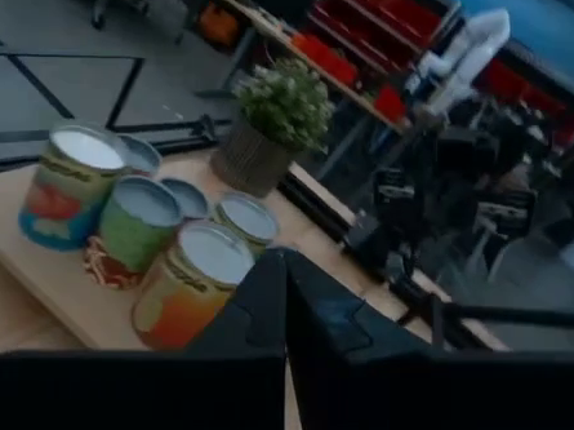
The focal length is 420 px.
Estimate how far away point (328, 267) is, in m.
0.717
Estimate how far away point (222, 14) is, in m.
4.026
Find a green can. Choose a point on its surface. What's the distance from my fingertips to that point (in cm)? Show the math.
Where the fingertips would meet: pixel (286, 274), depth ~ 11.0 cm
Green can: pixel (139, 221), depth ~ 33.9 cm
Forward = object depth - fingertip depth = 33.9 - 11.0 = 22.9 cm
Right of the fingertips ~ -9.8 cm
Down from the fingertips ~ -0.3 cm
Distance = sqrt(forward**2 + right**2 + down**2) = sqrt(22.9**2 + (-9.8)**2 + (-0.3)**2) = 24.9 cm
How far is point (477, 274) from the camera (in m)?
3.282
